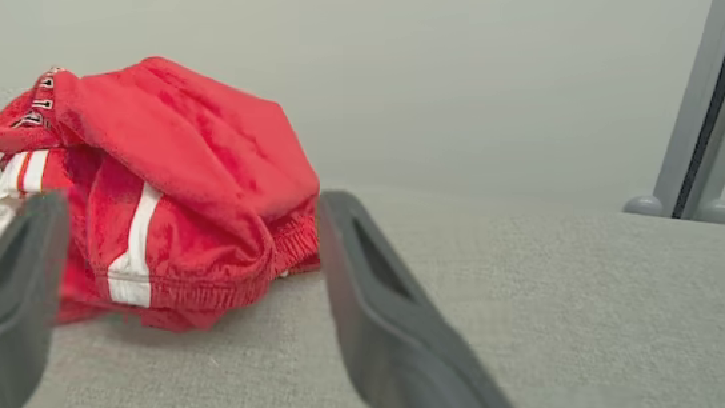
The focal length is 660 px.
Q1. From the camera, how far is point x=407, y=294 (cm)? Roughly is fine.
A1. roughly 9 cm

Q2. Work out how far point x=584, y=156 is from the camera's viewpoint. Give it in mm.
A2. roughly 821 mm

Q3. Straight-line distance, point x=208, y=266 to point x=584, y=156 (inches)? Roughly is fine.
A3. roughly 25 in

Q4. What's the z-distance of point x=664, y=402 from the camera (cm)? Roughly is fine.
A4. roughly 32 cm

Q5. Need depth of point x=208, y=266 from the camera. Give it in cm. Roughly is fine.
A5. roughly 29 cm

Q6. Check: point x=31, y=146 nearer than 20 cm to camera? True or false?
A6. false

